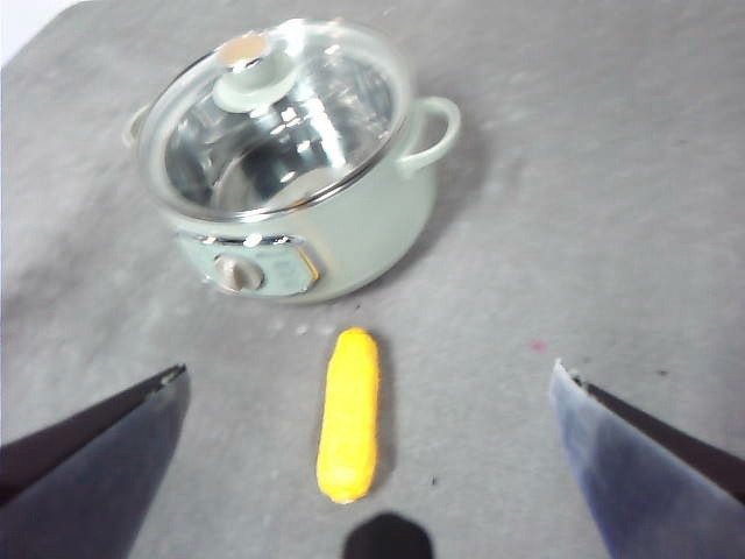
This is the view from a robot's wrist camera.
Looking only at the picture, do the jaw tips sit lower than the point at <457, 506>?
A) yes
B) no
B
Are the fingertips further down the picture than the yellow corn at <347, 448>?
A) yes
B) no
B
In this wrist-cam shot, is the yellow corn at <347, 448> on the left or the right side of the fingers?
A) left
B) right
A
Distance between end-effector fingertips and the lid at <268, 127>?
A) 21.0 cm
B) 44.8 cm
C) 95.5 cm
B
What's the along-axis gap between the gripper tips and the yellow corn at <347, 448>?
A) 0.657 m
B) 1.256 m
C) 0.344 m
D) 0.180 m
D
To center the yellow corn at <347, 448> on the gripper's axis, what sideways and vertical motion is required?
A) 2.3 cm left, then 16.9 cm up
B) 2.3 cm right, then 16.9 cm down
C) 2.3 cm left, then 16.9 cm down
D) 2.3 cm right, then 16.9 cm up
C
